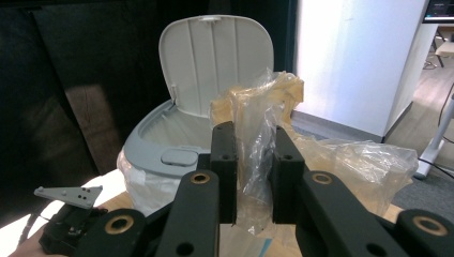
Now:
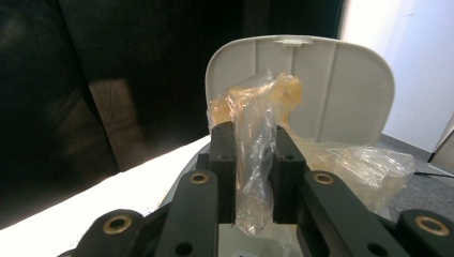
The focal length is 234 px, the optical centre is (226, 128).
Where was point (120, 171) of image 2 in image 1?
[99, 175]
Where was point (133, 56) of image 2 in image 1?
[106, 63]
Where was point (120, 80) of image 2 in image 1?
[95, 86]
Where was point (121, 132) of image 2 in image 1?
[98, 136]
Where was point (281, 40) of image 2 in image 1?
[202, 18]
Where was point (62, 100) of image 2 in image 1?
[39, 106]
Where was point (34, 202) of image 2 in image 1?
[12, 210]
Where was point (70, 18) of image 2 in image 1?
[44, 29]
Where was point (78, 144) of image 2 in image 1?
[56, 148]
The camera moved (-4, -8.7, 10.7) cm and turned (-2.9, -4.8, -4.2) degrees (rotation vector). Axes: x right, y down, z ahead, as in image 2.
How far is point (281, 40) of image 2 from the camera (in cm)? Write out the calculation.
In image 1: (202, 18)
Lens distortion: small
Without the rotation = (202, 18) rotated by (2.9, 4.8, 4.2) degrees = (230, 3)
Shift in x = 230 - 281 = -51 px
Pixels from centre = 230 - 226 = 4 px
Depth = (focal length * move right - pixels from centre * move ahead) / shift = (234 * (-4) - 4 * 10.7) / (-51) = (-936 - 42.8) / (-51) = -978.8 / (-51) = 19.2 cm
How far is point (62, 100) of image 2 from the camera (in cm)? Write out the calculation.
In image 1: (39, 106)
Lens distortion: small
Without the rotation = (39, 106) rotated by (2.9, 4.8, 4.2) degrees = (70, 83)
Shift in y = 83 - 100 = -17 px
Pixels from centre = 83 - 128 = -45 px
Depth = (focal length * move down - pixels from centre * move ahead) / shift = (234 * (-8.7) - (-45) * 10.7) / (-17) = (-2035.8 - (-481.5)) / (-17) = -1554.3 / (-17) = 91.4 cm
